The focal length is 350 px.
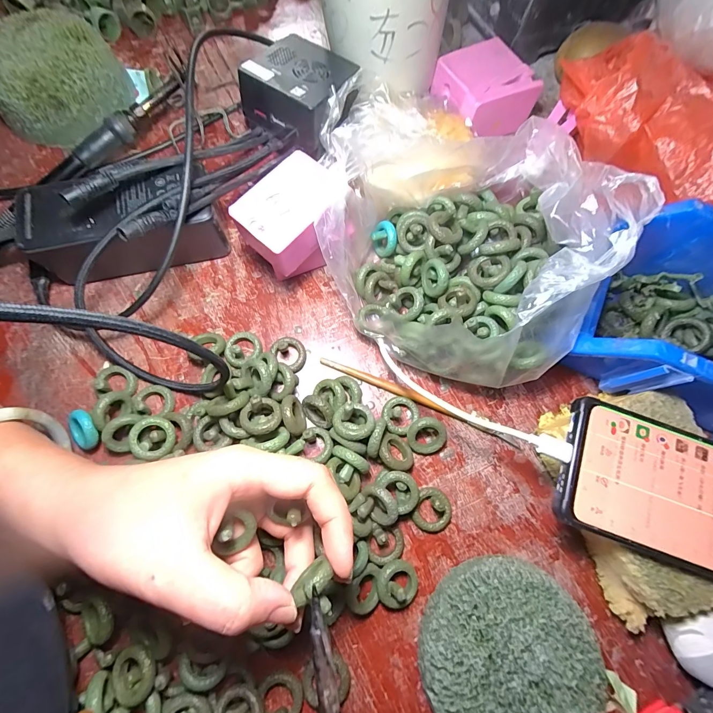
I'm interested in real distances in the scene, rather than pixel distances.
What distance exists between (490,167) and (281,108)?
17.3cm

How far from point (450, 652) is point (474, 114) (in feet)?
1.297

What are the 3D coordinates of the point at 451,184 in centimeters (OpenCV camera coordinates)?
(7.5, -13.5, 27.7)

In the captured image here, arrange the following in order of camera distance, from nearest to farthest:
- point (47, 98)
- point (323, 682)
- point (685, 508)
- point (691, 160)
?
point (323, 682)
point (685, 508)
point (691, 160)
point (47, 98)

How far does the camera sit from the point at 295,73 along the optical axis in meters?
0.284

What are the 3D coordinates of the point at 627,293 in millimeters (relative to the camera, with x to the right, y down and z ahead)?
(217, -50, 282)

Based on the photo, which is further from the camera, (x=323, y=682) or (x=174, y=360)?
(x=174, y=360)

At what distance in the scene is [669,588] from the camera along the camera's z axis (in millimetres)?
200

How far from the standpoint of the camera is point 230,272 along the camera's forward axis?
11.40 inches

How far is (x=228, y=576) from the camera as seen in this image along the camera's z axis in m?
0.150

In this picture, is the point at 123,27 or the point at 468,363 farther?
the point at 123,27

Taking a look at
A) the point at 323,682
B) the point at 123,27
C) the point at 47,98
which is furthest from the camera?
the point at 123,27

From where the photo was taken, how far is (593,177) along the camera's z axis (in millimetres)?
229

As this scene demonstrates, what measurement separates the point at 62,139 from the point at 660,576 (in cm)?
54.5

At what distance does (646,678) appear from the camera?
0.721ft

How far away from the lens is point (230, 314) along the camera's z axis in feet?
0.914

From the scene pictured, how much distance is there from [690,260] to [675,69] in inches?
5.28

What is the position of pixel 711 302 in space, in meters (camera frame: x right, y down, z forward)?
(0.270, -0.041, 0.269)

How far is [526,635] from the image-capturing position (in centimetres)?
20.5

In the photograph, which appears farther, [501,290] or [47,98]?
[47,98]

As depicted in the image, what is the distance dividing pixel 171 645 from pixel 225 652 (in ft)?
0.101

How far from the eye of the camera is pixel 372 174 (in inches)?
9.41

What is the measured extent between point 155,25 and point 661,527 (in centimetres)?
58.8
